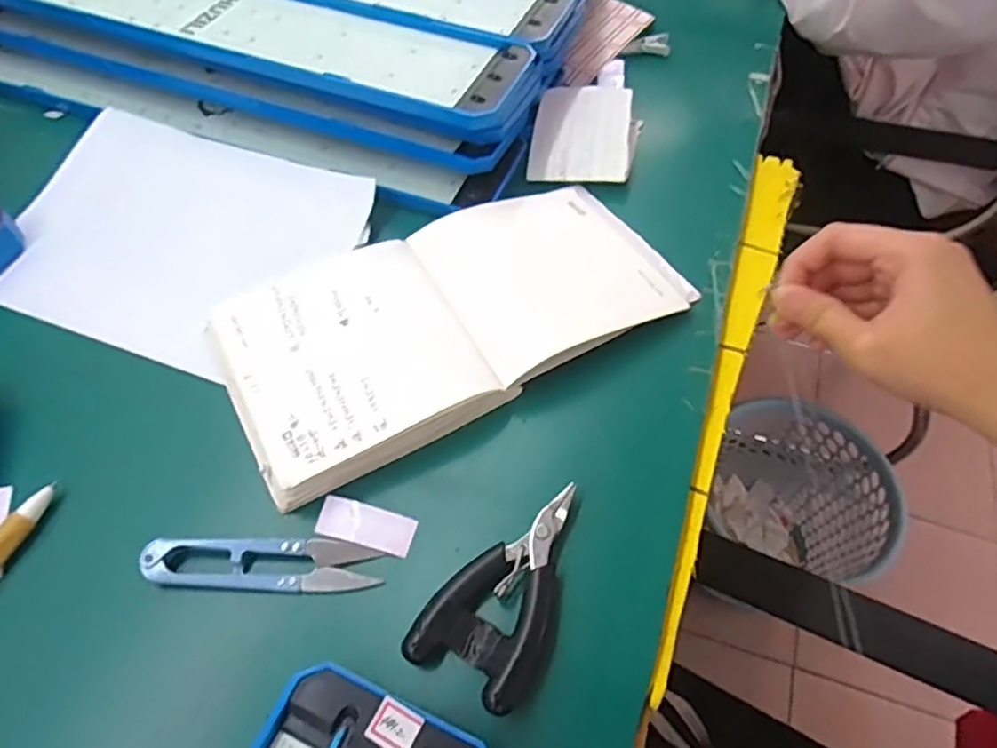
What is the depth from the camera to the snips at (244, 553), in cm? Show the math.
Edges: (139, 555), (383, 555)
Actual span across the line of sight ≈ 10.8 cm
Span in the image = 383 - 139 = 244 px
Focal length ≈ 660 px
Depth = focal length * actual span / span in the image = 660 * 10.8 / 244 = 29.2 cm
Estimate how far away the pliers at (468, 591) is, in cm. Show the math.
Edges: (575, 485), (465, 661)
Actual span across the line of sight ≈ 8.9 cm
Span in the image = sqrt((575 - 465)^2 + (661 - 485)^2) = 208 px
Depth = focal length * actual span / span in the image = 660 * 8.9 / 208 = 28.2 cm
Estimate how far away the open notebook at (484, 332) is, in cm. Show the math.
Edges: (237, 416), (626, 222)
Actual span across the line of sight ≈ 23.9 cm
Span in the image = sqrt((626 - 237)^2 + (416 - 222)^2) = 435 px
Depth = focal length * actual span / span in the image = 660 * 23.9 / 435 = 36.3 cm
